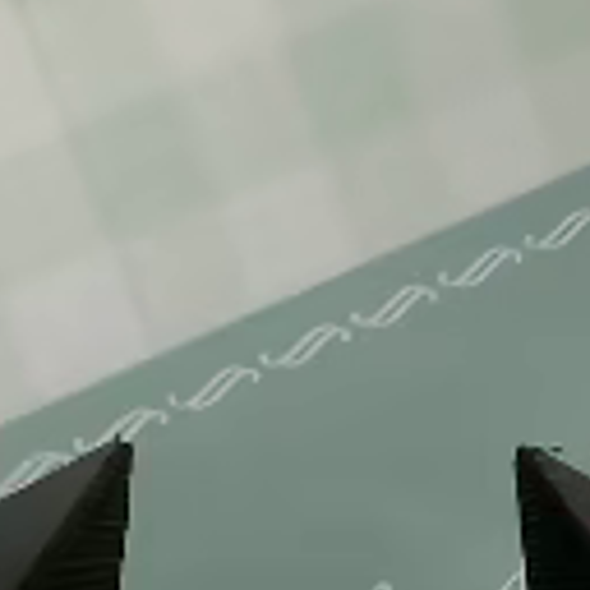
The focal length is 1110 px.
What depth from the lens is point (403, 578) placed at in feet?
1.319

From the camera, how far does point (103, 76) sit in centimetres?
35.1

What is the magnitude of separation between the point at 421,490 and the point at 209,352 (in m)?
0.094

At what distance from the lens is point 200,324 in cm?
37.2

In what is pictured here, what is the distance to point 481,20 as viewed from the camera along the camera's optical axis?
1.234 feet

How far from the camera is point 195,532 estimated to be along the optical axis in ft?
1.255

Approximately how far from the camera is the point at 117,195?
14.13 inches

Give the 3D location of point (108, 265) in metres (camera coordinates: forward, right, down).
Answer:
(0.362, -0.060, -0.010)

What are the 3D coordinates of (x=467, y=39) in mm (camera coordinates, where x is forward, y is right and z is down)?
(376, 59, -87)

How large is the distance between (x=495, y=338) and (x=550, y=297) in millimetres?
26

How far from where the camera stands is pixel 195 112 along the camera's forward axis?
360 mm

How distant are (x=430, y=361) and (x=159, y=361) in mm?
96

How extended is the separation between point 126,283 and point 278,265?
0.051 metres

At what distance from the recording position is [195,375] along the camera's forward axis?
375 millimetres

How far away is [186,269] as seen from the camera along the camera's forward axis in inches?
14.49

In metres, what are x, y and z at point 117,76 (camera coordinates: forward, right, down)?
(0.352, -0.056, -0.069)

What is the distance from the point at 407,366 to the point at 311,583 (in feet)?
0.279

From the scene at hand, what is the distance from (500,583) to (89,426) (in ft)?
0.538
